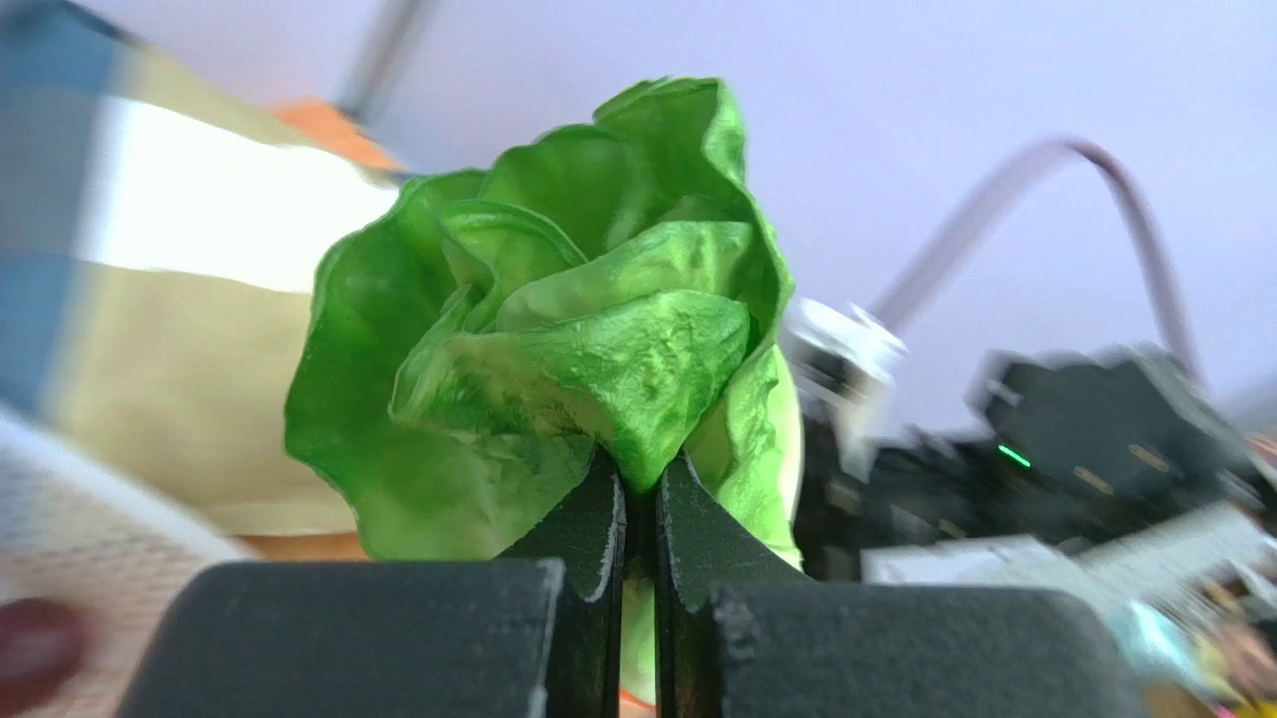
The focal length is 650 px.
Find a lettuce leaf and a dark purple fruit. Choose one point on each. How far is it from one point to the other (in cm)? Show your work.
Lettuce leaf: pixel (547, 310), depth: about 12.5 cm
Dark purple fruit: pixel (42, 624), depth: about 32.7 cm
Difference in the image plane: about 32.2 cm
Depth difference = 32.7 - 12.5 = 20.2 cm
Straight-line distance = sqrt(difference in the image plane^2 + depth difference^2) = sqrt(32.2^2 + 20.2^2) = 38.0 cm
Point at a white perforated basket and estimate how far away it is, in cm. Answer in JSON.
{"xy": [104, 549], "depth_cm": 35.2}
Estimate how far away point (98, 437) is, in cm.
34.3
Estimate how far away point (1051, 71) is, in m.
0.63
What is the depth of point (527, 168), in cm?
15.0
